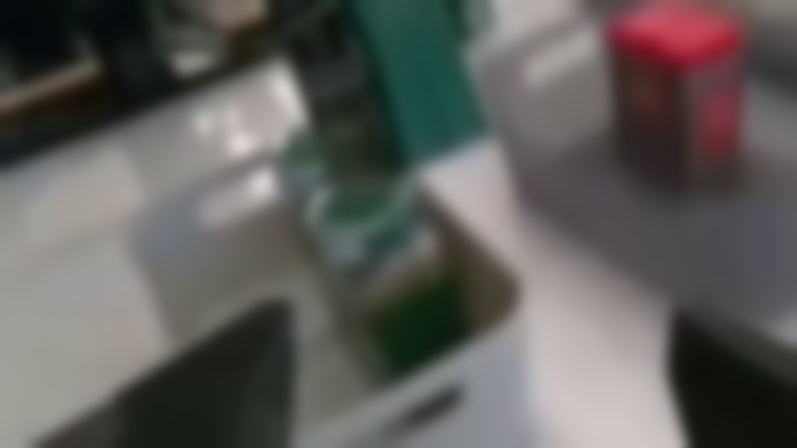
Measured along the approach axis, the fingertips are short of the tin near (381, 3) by 0.10 metres.
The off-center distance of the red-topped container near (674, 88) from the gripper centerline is 0.13 metres right.
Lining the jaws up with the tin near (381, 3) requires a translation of 0.02 metres left and 0.03 metres up.
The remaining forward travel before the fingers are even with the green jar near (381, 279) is 0.19 metres.
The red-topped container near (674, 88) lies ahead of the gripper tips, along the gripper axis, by 0.31 metres.
